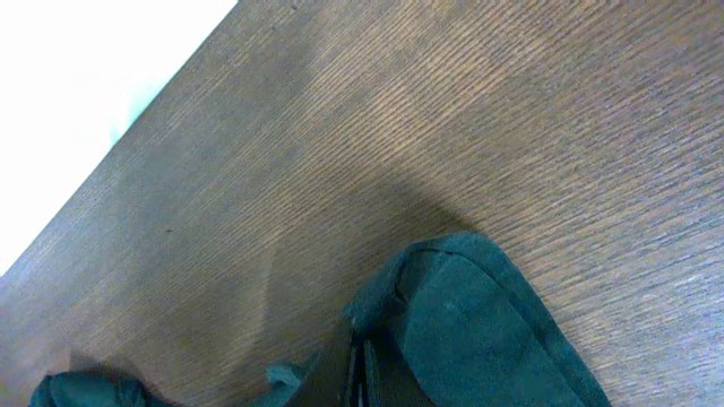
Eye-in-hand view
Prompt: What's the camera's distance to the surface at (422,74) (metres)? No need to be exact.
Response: 0.18 metres

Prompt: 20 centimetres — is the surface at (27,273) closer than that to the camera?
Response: no

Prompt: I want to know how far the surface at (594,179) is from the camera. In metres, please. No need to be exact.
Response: 0.15 metres

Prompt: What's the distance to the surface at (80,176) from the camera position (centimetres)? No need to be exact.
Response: 32 centimetres

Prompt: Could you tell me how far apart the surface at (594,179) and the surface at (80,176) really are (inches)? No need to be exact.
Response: 15 inches

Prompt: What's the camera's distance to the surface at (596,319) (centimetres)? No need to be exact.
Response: 15 centimetres

